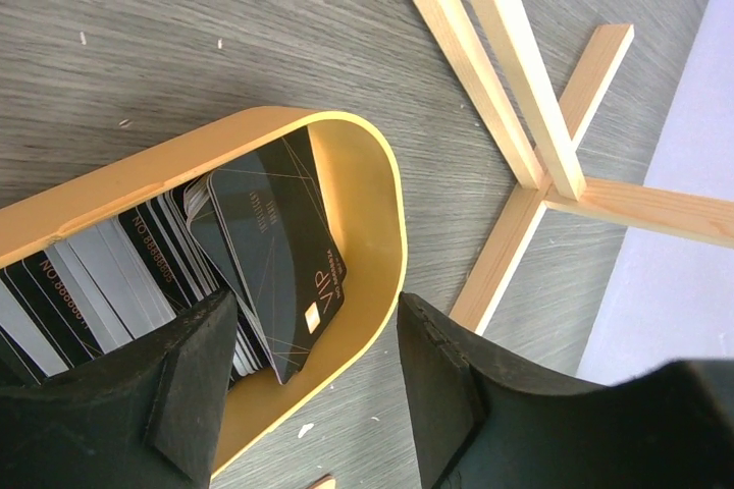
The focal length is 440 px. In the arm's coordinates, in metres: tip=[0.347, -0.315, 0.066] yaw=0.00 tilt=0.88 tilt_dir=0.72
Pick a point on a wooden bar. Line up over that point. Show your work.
Wooden bar: pixel (715, 221)
Where the gripper would land: (282, 283)
Gap right in the picture ≈ 0.226 m
Gap up in the picture ≈ 0.001 m
Picture right, in the arm's axes = (cos(yaw), sin(yaw)) = (cos(0.00), sin(0.00)) = (1.000, 0.000)
Picture up, in the arm's axes = (-sin(yaw), cos(yaw)) = (0.000, 1.000)
Move = gap right × picture right + gap up × picture up = 0.226 × (1.000, 0.000) + 0.001 × (0.000, 1.000) = (0.226, 0.001) m
New position = tip + move = (0.347, -0.315) + (0.226, 0.001) = (0.573, -0.314) m
Distance to move = √(0.226² + 0.001²) = 0.226 m
Lined up before the move (within 0.02 m)? 0.226 ≥ 0.02, so no
